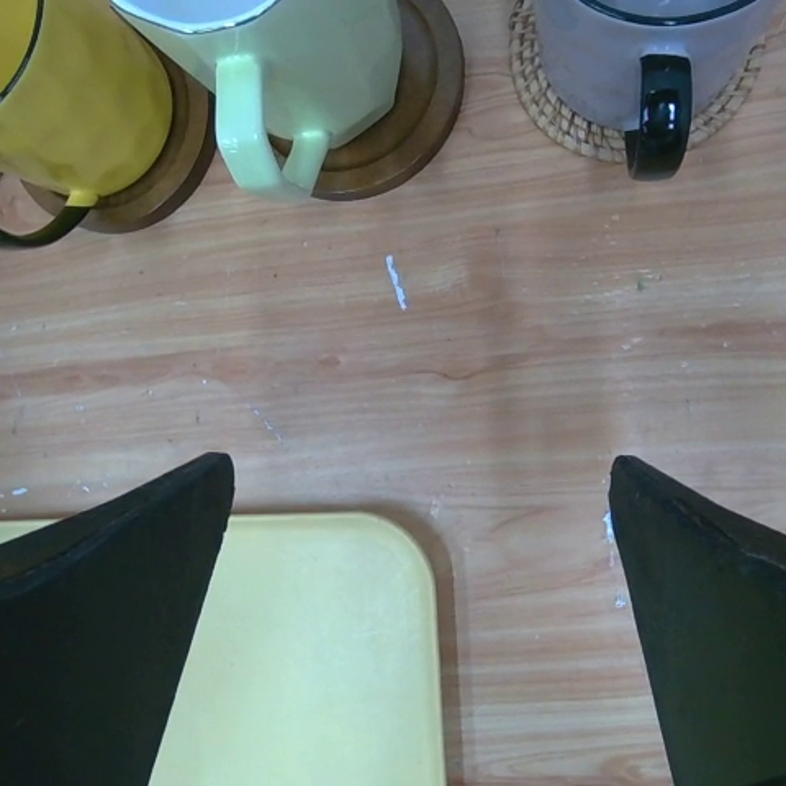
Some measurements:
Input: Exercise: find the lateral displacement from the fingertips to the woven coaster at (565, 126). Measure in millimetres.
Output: Just about 58 mm right.
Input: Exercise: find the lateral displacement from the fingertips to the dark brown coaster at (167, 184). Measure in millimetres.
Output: Just about 125 mm left.
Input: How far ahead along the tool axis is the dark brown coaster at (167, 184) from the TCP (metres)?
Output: Approx. 0.186 m.
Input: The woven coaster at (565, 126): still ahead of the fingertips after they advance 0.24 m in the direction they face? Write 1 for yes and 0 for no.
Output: 0
